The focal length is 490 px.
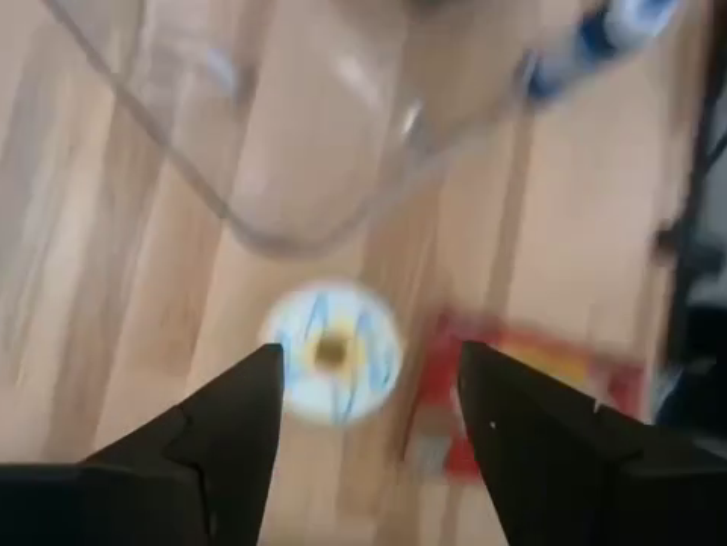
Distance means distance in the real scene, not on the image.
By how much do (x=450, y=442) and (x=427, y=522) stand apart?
5.8cm

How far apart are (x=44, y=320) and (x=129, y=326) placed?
0.047m

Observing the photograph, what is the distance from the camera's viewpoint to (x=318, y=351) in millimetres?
289

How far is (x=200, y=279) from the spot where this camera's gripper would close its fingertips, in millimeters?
211

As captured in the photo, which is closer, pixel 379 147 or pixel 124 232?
pixel 124 232

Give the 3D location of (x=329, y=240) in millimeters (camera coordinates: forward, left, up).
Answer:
(314, 22, 21)

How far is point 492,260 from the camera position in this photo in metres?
0.342

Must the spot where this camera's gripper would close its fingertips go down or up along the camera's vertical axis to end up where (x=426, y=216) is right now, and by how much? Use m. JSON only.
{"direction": "up", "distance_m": 0.058}

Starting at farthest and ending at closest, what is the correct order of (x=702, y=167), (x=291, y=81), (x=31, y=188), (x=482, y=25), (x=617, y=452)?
(x=702, y=167), (x=482, y=25), (x=291, y=81), (x=31, y=188), (x=617, y=452)

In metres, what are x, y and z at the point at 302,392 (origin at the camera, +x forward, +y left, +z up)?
(0.286, 0.037, -0.070)

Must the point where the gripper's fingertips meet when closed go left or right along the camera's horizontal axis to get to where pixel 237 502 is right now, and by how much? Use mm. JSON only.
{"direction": "left", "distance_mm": 21}

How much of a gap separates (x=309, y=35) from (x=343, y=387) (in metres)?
0.224

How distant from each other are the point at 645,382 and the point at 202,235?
32.9 cm

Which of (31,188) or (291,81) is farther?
(291,81)

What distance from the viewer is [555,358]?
342 millimetres

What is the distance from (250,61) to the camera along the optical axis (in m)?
0.306

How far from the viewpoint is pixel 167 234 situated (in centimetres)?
29.0

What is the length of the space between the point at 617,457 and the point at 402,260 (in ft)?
0.875

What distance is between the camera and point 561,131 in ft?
1.177

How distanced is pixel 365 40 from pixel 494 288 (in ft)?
0.614

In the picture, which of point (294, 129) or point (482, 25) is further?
point (482, 25)

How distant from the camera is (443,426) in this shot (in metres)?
0.317

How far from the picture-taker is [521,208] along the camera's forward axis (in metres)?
0.349

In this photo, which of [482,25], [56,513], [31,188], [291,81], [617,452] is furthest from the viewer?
[482,25]

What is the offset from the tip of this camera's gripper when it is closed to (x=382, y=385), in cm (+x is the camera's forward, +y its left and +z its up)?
(18.4, -0.8, -4.7)

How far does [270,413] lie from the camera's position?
89 mm

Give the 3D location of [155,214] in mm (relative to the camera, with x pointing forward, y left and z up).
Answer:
(288, 126, 35)
